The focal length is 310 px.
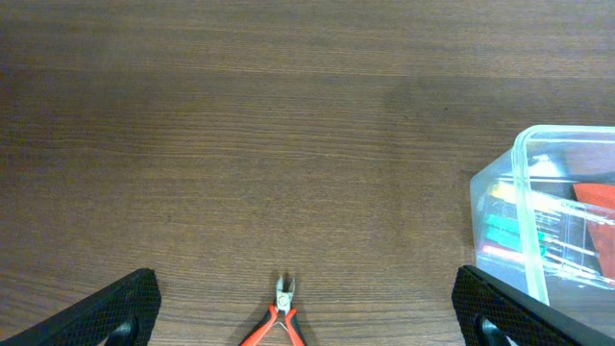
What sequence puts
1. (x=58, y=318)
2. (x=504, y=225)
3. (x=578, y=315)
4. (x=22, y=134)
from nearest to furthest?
(x=58, y=318) < (x=504, y=225) < (x=578, y=315) < (x=22, y=134)

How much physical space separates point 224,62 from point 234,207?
0.576ft

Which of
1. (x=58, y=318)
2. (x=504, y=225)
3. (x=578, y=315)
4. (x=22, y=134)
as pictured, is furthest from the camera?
(x=22, y=134)

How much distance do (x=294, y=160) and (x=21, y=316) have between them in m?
0.295

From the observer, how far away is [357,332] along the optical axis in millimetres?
280

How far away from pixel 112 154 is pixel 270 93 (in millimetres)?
184

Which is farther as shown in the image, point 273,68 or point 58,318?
point 273,68

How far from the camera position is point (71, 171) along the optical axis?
13.02 inches

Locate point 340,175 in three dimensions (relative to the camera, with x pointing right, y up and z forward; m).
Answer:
(0.034, -0.002, 0.325)

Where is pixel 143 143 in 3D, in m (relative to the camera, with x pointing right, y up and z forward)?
(-0.180, 0.033, 0.340)

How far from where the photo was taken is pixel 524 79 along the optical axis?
0.357 meters

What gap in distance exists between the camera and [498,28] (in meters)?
0.379

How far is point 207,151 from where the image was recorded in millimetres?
336

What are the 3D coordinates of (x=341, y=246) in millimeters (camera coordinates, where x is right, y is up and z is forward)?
(33, -71, 303)

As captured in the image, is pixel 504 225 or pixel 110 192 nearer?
pixel 504 225

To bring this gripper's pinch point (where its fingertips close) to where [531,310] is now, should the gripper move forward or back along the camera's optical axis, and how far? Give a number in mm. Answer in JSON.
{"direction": "back", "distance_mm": 30}

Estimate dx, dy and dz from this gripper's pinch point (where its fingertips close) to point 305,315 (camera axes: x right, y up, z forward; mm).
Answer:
(-2, -96, 190)

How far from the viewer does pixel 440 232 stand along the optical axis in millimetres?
306

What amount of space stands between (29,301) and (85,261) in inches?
2.25

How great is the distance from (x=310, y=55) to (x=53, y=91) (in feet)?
1.001

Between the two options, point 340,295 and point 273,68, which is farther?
point 273,68

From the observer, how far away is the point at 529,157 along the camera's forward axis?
0.271 metres

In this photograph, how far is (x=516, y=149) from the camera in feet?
0.734

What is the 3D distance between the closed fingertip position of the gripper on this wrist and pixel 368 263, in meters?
0.217

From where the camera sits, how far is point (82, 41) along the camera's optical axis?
0.383 metres

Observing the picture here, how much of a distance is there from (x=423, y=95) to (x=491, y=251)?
17.8cm

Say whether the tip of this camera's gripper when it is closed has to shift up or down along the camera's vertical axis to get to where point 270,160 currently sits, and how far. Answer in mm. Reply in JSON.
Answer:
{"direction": "up", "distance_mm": 47}
